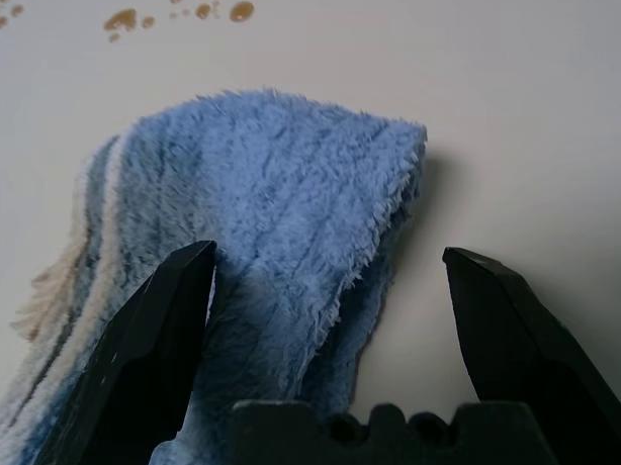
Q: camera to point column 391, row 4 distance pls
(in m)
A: About 0.173m from the camera.
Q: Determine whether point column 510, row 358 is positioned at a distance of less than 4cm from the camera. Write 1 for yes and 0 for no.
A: 0
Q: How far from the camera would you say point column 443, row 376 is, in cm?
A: 12.4cm, roughly.
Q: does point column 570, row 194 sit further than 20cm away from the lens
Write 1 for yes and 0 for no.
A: 0
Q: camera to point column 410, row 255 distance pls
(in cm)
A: It's about 13.9cm away.
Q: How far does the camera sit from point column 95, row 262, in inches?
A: Its depth is about 5.4in.
